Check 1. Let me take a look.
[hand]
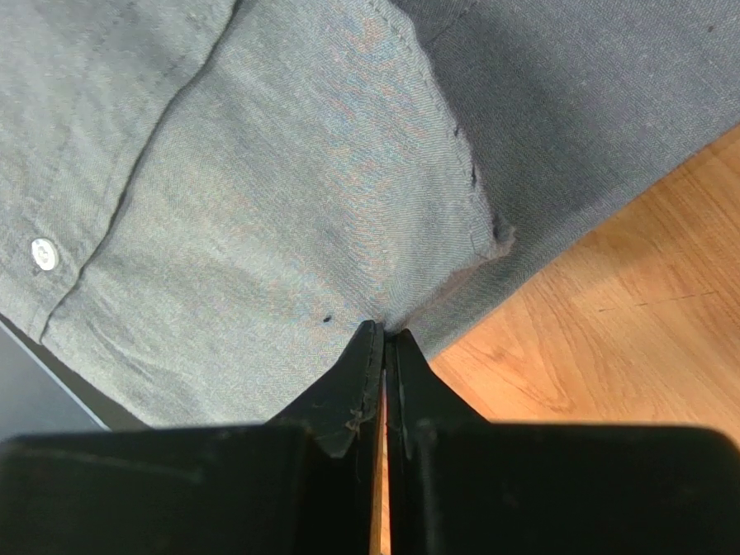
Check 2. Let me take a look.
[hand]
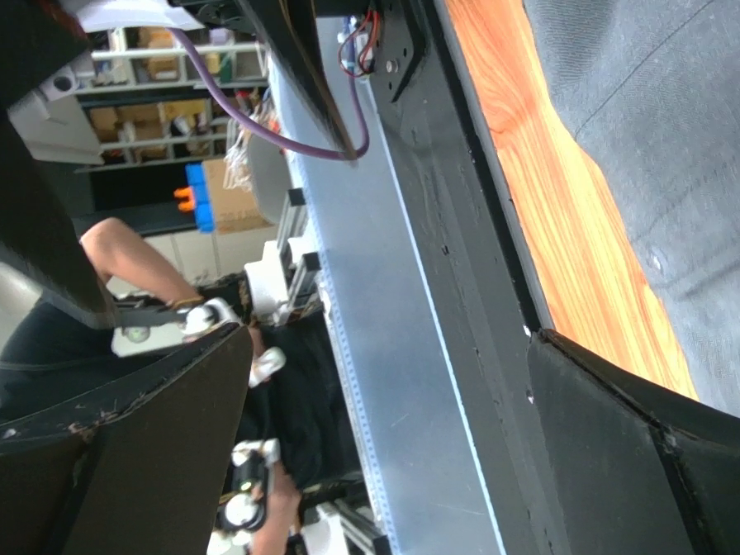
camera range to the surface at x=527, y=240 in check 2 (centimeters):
30.0
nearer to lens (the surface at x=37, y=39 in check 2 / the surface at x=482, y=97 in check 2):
surface at x=37, y=39 in check 2
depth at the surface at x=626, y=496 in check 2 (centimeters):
8.5
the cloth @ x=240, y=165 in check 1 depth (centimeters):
16.4
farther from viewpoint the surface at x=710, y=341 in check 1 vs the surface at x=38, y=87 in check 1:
surface at x=38, y=87 in check 1
